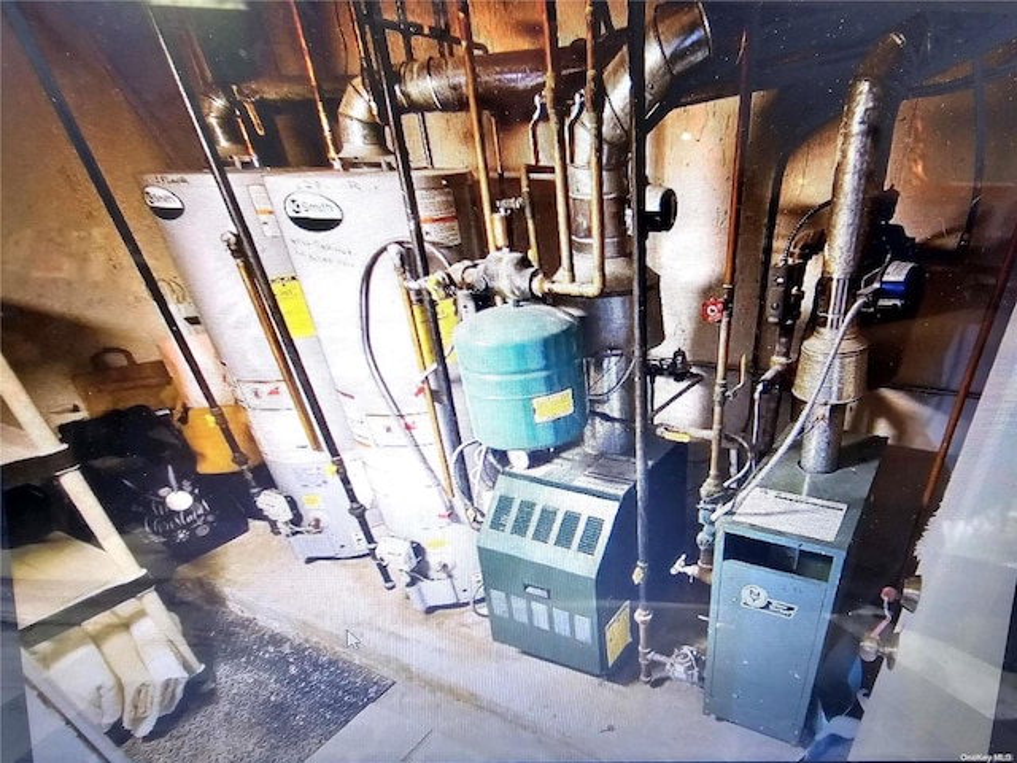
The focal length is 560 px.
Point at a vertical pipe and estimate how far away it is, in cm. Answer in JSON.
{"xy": [728, 272], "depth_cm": 140.8}
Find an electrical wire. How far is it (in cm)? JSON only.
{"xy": [800, 417], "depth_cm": 133.3}
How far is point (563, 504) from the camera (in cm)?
156.6
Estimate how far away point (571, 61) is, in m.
1.417
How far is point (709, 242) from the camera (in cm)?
172.7
